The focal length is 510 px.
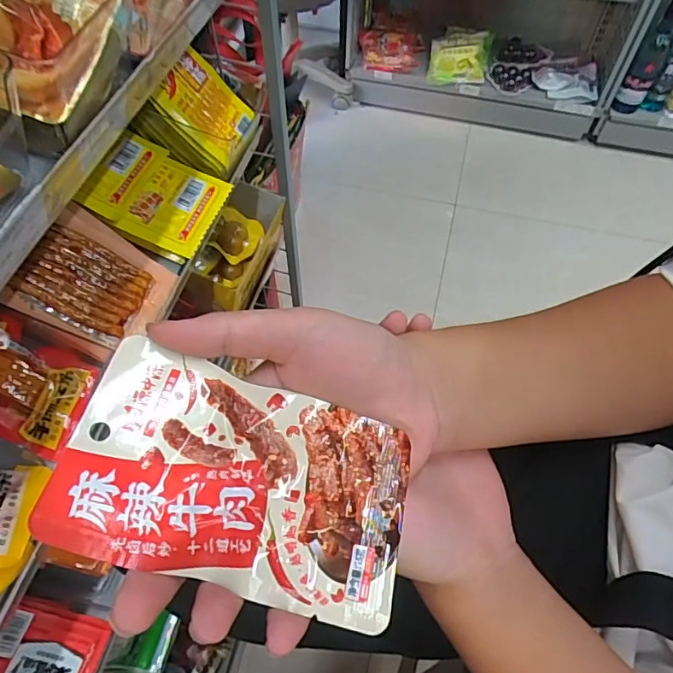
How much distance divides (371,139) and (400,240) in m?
0.406

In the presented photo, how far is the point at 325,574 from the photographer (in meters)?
0.209

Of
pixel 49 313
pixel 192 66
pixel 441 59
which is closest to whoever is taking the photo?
pixel 49 313

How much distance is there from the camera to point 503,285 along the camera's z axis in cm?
126.0

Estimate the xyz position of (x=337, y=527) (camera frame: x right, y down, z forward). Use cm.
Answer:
(0.1, 8.3, 22.1)

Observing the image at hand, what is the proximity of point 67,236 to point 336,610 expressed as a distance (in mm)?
311

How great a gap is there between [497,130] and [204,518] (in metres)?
1.628

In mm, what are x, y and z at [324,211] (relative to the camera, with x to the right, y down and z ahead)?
(-33, -331, 1350)

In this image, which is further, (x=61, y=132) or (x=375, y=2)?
(x=375, y=2)

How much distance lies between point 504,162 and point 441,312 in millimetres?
574

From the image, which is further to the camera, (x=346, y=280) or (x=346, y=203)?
(x=346, y=203)

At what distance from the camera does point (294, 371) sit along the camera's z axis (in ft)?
0.764

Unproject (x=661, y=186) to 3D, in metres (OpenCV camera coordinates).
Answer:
(0.943, -0.435, 1.480)

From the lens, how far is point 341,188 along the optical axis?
139.8cm

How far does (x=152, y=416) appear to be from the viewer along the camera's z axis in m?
0.215

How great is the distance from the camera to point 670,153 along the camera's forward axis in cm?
146.3

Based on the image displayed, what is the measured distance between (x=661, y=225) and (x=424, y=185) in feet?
2.333

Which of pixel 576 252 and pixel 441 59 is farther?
pixel 441 59

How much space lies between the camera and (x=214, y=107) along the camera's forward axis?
1.520ft

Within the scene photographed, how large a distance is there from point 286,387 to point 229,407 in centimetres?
2.8

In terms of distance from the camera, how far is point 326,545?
21.6 centimetres

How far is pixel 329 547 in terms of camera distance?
215mm

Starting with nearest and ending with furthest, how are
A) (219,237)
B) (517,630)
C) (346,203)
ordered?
(517,630), (219,237), (346,203)
